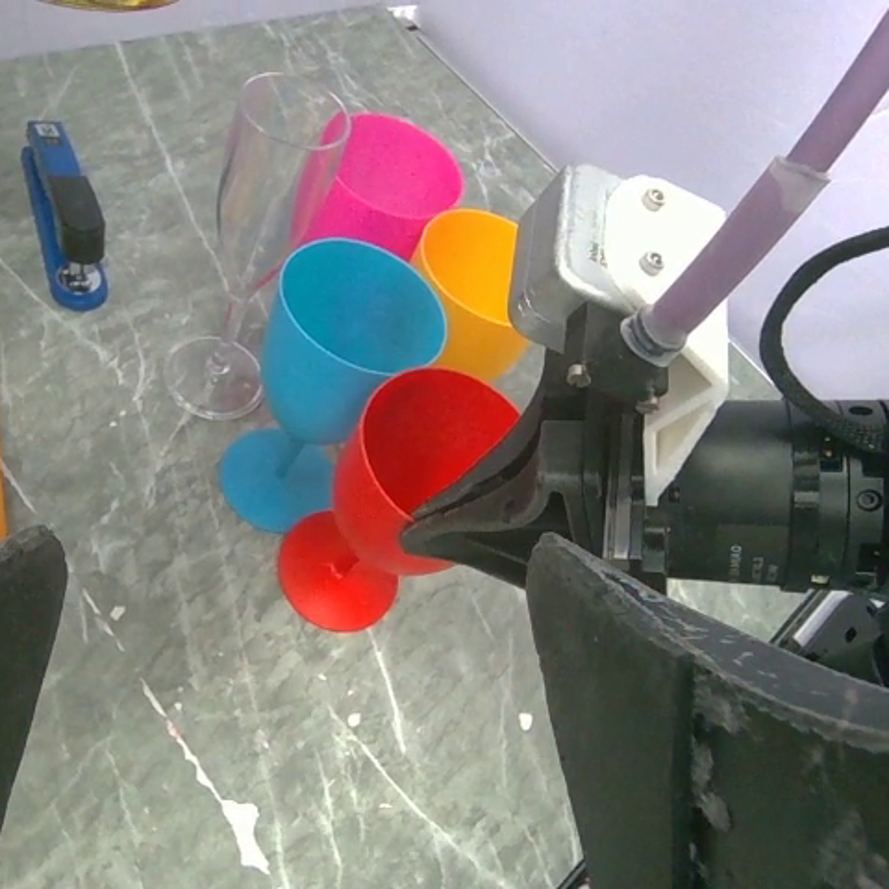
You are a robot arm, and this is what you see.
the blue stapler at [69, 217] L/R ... left
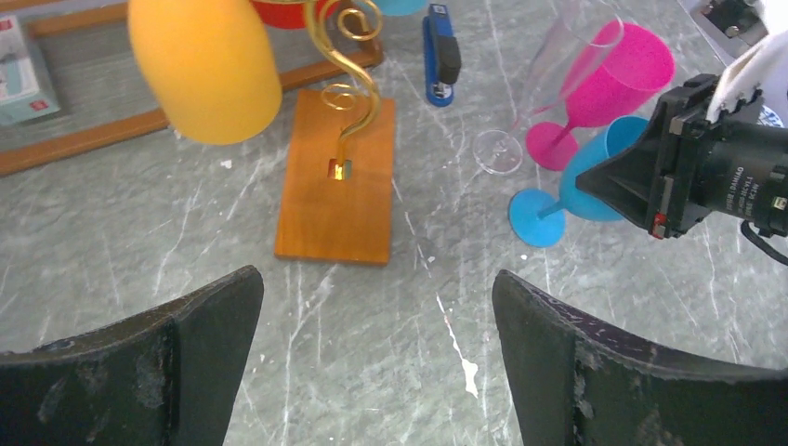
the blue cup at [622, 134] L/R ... right
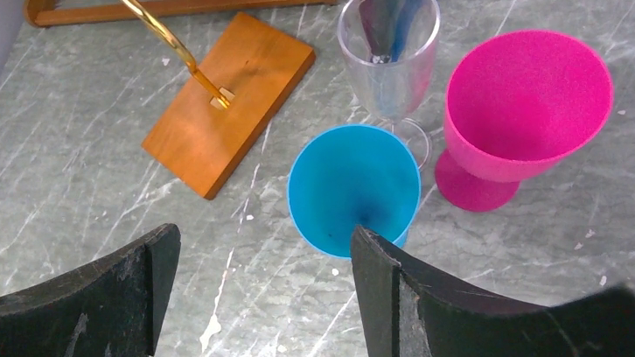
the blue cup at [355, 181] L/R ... right
